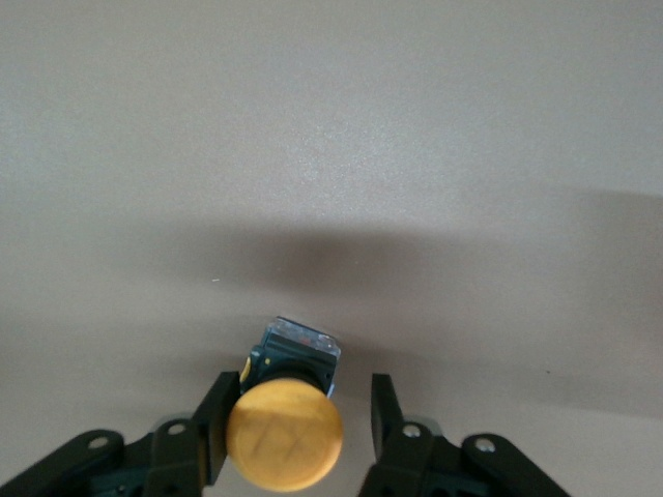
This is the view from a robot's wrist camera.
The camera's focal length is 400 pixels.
Operator: Which is the closer of the two, the point at column 496, row 233 or the yellow cap @ column 285, row 436?
Robot: yellow cap @ column 285, row 436
Operator: distance from camera to the point at column 406, row 290, in millimeters? A rough figure will do. Digits only.
Robot: 202
Operator: Estimate the camera's range to the point at column 246, row 183. Report lengths in millimeters. A rough figure will do. Digits only.
Robot: 200
Operator: In three-dimensional space, how far apart are the yellow cap @ column 285, row 436 and the point at column 254, row 139, in millimeters? A rough figure will do. Digits only.
Robot: 137
Operator: How far away does the point at column 573, row 136 sit from the point where this was shot, in millimeters? A rough figure will do. Digits only.
Robot: 193
Operator: Let me know whether the point at column 254, row 139 is farther from the camera than 100 millimeters. Yes or no?
Robot: Yes
Operator: Judging from the image, how far is the point at column 573, row 136 from the point at column 400, row 345, in millimeters? A rough figure will do. Digits only.
Robot: 133
